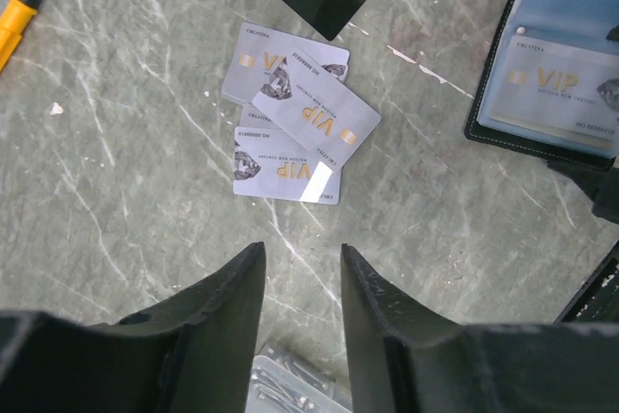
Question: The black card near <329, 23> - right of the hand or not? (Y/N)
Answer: Y.

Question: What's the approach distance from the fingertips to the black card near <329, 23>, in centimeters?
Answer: Roughly 20.1 cm.

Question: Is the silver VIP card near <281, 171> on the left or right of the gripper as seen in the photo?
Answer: From what I can see, left.

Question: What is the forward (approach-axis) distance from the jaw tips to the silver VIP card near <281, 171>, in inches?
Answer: 5.0 in forward.

